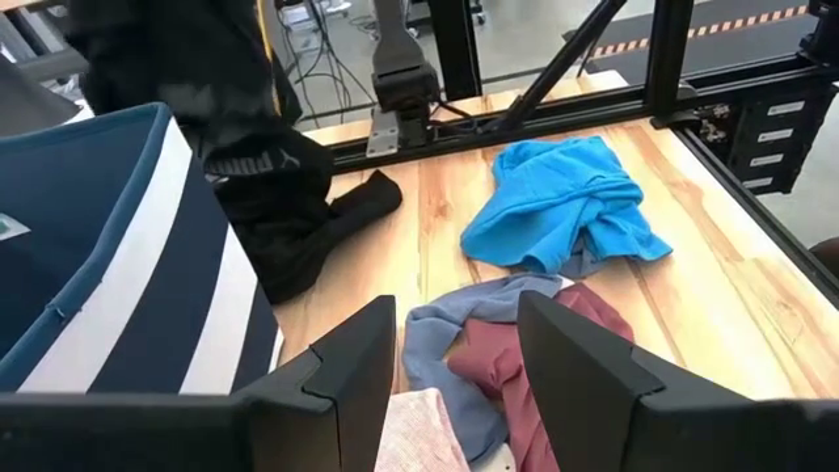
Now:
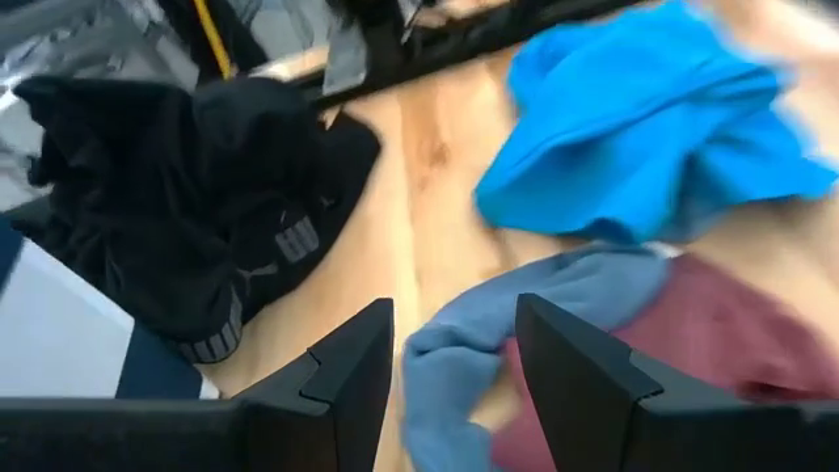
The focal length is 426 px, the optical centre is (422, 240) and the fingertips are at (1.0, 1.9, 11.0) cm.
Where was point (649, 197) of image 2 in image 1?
[558, 248]
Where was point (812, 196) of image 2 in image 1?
[646, 258]
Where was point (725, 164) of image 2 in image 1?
[601, 235]
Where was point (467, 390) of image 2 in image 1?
[441, 340]
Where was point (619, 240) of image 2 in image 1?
[541, 271]
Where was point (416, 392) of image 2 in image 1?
[411, 338]
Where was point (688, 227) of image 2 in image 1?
[581, 270]
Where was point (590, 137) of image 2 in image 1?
[531, 210]
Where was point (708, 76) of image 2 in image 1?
[599, 184]
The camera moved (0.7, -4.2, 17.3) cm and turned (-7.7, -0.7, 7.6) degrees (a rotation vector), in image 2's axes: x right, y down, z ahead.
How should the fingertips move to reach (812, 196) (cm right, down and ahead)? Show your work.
In image 1: (646, 258)
Lens distortion: small
Without the rotation = (646, 258) rotated by (7.7, 0.7, -7.6) degrees = (651, 170)
Shift in x = 651 − 812 = -161 px
Pixels from centre = 651 − 422 = 229 px
Depth = (focal length × move right − pixels from centre × move ahead) / shift = (426 × 0.7 − 229 × 17.3) / (-161) = (298.2 − 3961.7) / (-161) = -3663.5 / (-161) = 22.8 cm
Right of the camera ≈ 21.1 cm
Down from the camera ≈ -2.4 cm
From the fingertips = (right, down, depth) − fingertips = (21.1, -2.4, 22.8) − (1.0, 1.9, 11.0) = (20.1, -4.3, 11.8) cm
If I closed now, would that point be between the fingertips? no
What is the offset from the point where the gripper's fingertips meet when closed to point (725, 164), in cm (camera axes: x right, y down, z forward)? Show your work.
In image 1: (601, 235)
Lens distortion: small
Without the rotation = (601, 235) rotated by (7.7, 0.7, -7.6) degrees = (604, 153)
Shift in x = 604 − 725 = -121 px
Pixels from centre = 604 − 422 = 182 px
Depth = (focal length × move right − pixels from centre × move ahead) / shift = (426 × 0.7 − 182 × 17.3) / (-121) = (298.2 − 3148.6) / (-121) = -2850.4 / (-121) = 23.6 cm
Right of the camera ≈ 17.0 cm
Down from the camera ≈ -4.3 cm
From the fingertips = (right, down, depth) − fingertips = (17.0, -4.3, 23.6) − (1.0, 1.9, 11.0) = (16.0, -6.2, 12.6) cm
If I closed now, would that point be between the fingertips? no
